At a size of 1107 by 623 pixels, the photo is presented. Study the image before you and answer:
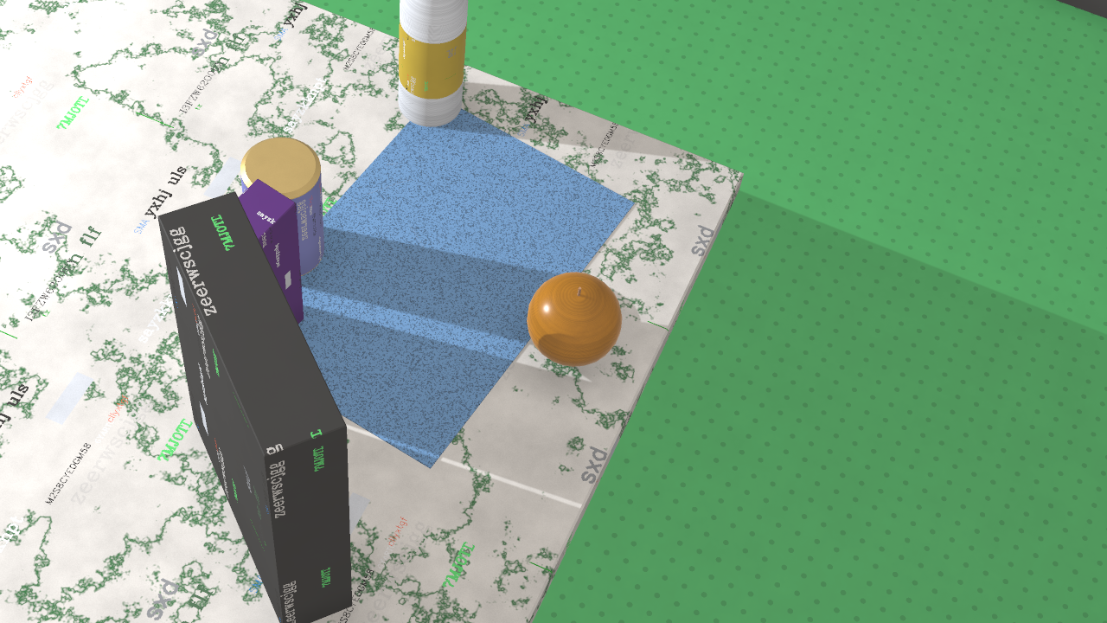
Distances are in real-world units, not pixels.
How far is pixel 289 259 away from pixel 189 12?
1.296ft

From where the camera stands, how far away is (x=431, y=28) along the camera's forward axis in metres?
1.512

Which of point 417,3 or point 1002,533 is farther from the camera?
point 1002,533

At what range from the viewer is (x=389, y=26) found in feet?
9.470

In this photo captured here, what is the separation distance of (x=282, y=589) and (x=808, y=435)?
137.3 centimetres

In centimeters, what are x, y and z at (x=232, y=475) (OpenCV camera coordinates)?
(-24.2, 12.3, 130.4)

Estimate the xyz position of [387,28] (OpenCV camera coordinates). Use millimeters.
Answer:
(-276, -471, 2884)

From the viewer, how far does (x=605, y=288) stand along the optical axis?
1459 mm

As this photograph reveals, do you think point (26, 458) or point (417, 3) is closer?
point (26, 458)

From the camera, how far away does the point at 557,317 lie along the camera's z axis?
143.7 cm

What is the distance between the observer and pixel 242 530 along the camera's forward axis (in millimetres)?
1368

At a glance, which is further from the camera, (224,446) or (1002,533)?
(1002,533)

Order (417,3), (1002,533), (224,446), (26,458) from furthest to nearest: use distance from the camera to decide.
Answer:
(1002,533) → (417,3) → (26,458) → (224,446)

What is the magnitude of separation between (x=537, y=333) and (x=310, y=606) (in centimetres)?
29.9

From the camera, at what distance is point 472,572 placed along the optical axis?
54.30 inches

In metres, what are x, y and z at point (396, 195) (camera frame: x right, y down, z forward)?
(-0.143, -0.106, 1.576)

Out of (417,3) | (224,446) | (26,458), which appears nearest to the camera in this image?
(224,446)

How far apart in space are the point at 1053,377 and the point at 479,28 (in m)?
1.088

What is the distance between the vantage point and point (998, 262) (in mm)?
2723

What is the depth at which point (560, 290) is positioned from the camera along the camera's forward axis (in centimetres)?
144.6

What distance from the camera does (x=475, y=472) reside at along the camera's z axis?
142.8 centimetres

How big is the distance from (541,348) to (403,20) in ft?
1.047

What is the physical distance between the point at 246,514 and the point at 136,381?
0.696 feet
